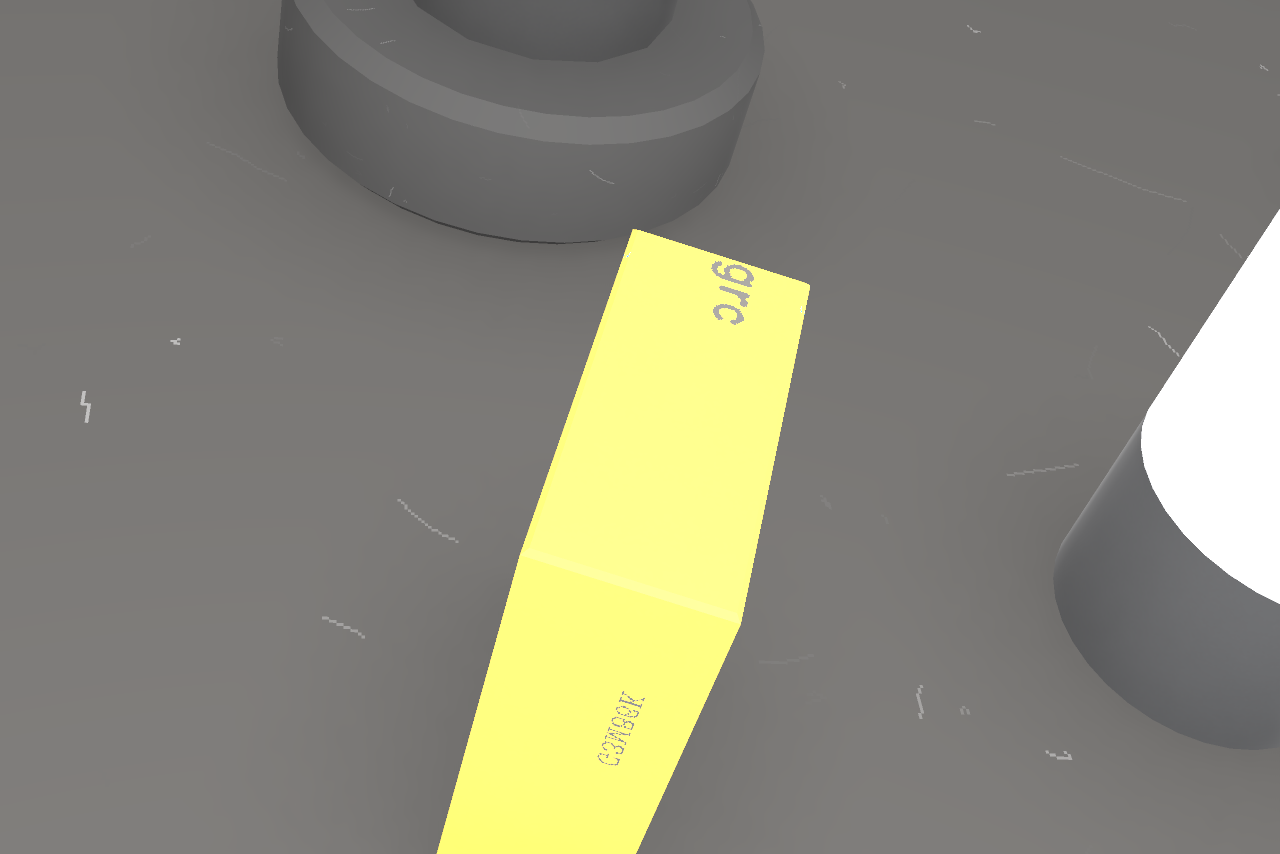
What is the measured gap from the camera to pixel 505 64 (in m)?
0.342

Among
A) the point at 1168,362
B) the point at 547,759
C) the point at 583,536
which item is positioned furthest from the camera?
the point at 1168,362

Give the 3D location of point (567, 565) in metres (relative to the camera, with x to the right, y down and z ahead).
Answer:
(-0.009, 0.016, 0.189)

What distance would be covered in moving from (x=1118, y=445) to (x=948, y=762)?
0.102 meters

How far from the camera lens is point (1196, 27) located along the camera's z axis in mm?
500

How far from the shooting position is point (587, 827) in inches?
8.92

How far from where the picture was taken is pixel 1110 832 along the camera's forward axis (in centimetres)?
28.5

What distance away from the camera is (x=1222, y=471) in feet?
0.893

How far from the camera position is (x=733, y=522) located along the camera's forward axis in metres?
0.199

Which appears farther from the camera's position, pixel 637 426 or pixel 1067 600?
pixel 1067 600

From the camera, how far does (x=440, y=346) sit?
33.0 centimetres

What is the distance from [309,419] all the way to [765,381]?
120 mm

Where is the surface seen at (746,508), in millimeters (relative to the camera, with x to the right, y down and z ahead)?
(13, 10, 202)

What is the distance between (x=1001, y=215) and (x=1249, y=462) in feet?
0.500

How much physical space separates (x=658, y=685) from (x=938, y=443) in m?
0.158

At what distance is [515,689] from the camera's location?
0.681 ft

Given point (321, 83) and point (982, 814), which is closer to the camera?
point (982, 814)

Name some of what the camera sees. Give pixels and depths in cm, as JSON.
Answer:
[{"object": "box", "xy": [632, 558], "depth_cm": 19.2}]
